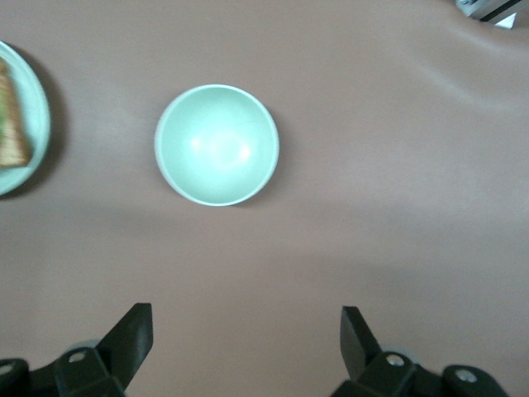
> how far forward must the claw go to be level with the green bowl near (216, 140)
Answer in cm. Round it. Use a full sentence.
Depth-wise, along the approach, the green bowl near (216, 140) lies in front of the fingers by 25 centimeters.
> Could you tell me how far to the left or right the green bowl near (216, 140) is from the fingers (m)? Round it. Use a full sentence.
To line the gripper up with the green bowl near (216, 140), it needs to move 0.05 meters left.
